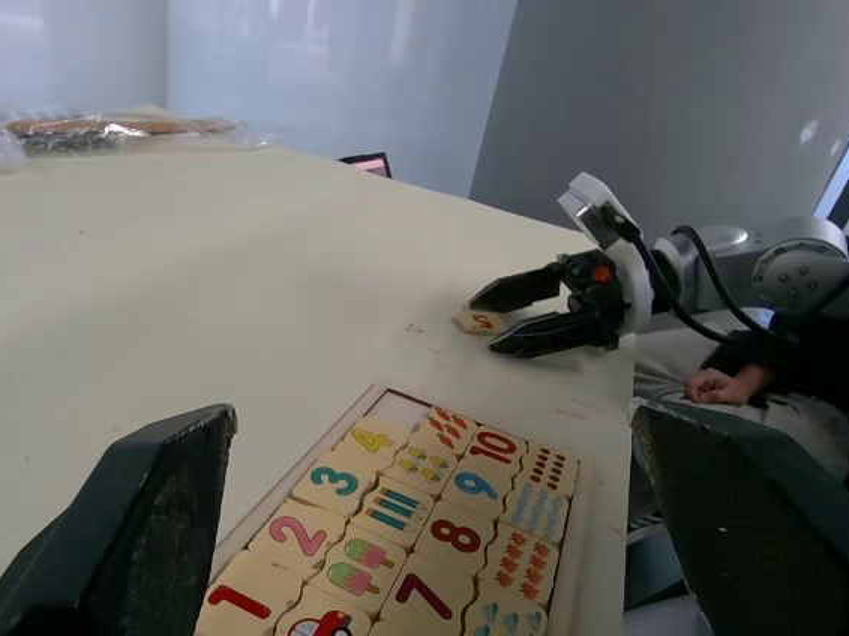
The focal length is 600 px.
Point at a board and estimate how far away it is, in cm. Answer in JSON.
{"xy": [368, 578], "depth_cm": 22.1}
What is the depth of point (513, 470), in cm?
29.7
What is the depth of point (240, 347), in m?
0.36
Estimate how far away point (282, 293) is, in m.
0.44
